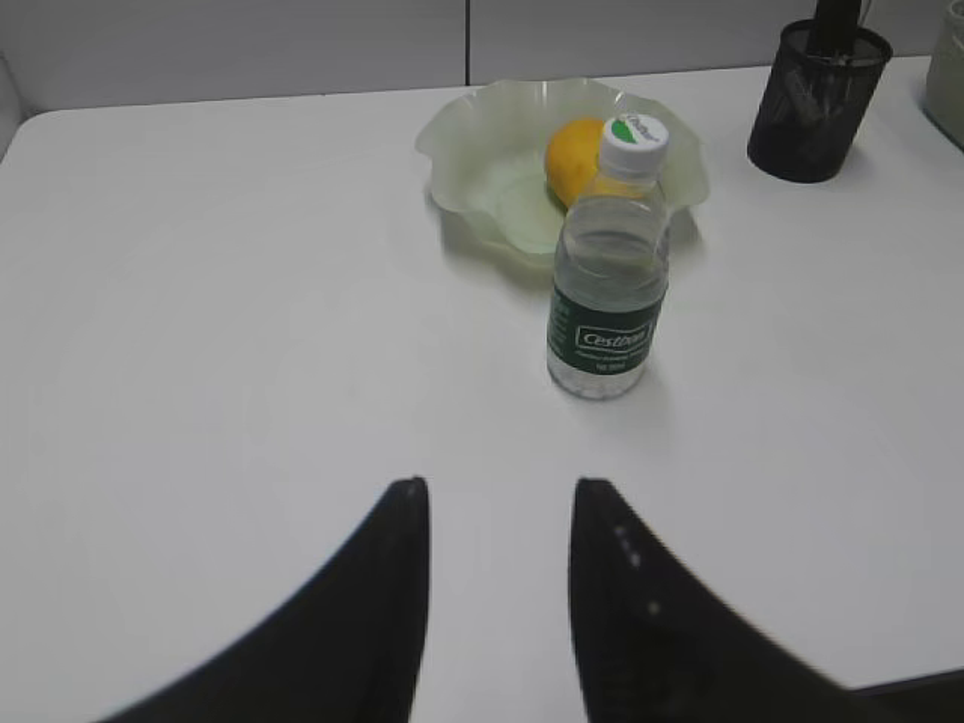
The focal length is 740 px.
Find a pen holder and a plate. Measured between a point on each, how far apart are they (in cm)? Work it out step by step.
Pen holder: at (814, 98), depth: about 56.2 cm
Plate: at (482, 167), depth: about 59.3 cm
Gap in the image plane: about 25.3 cm
Depth gap = 59.3 - 56.2 = 3.1 cm
Total distance = sqrt(gap in the image plane^2 + depth gap^2) = sqrt(25.3^2 + 3.1^2) = 25.5 cm
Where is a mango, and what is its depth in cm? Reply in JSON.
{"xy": [573, 155], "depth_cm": 54.0}
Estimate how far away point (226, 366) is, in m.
0.460
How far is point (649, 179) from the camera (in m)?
0.350
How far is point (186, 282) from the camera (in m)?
0.511
